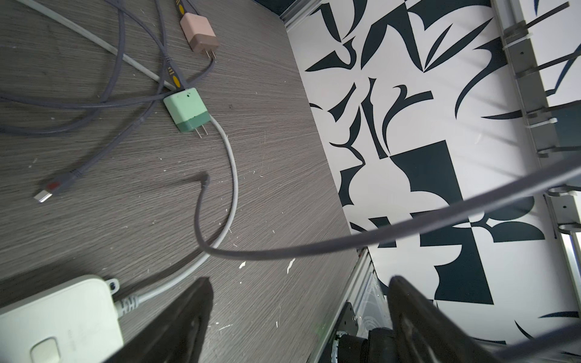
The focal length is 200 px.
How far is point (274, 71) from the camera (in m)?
0.505
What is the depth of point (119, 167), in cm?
21.8
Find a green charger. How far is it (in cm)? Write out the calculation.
Position in the image: (184, 103)
Edges: (172, 117), (202, 101)
Size in the image = √((202 - 172)² + (117 - 101)²) = 34 px
Actual size ≈ 4.4 cm
Depth = focal length · actual size / size in the image = 200 · 4.4 / 34 = 25.9 cm
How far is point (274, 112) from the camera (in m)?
0.468
